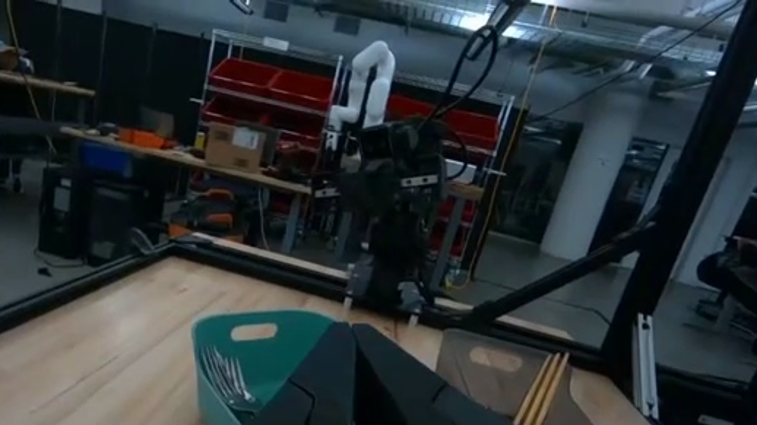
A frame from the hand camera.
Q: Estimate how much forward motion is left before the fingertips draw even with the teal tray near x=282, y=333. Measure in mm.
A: 332 mm in the pointing direction.
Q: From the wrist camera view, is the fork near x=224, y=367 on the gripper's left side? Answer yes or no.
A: Yes.
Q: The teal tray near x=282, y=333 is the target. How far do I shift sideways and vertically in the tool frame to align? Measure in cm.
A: Aligning the claw with the teal tray near x=282, y=333 in the end effector's frame takes 4.2 cm left and 17.2 cm down.
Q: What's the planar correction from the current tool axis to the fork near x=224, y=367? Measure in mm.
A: To line the gripper up with the fork near x=224, y=367 in its own frame, it should move 90 mm left and 173 mm down.
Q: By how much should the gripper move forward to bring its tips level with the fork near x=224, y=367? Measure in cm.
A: 27.1 cm along the approach axis.
